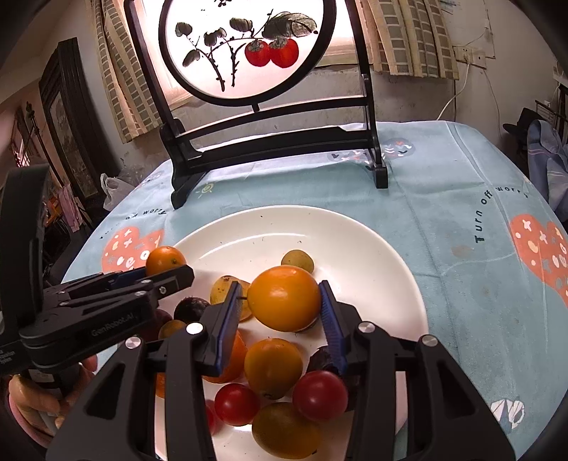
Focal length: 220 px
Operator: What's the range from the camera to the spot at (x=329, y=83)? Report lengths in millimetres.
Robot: 728
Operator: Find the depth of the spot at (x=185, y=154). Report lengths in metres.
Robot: 0.378
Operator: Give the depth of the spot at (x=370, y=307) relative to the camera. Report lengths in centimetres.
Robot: 15.0
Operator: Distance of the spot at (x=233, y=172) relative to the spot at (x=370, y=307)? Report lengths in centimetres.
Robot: 33.2
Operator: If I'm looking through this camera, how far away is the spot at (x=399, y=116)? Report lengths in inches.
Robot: 28.9
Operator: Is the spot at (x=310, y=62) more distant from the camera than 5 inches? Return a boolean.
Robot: true
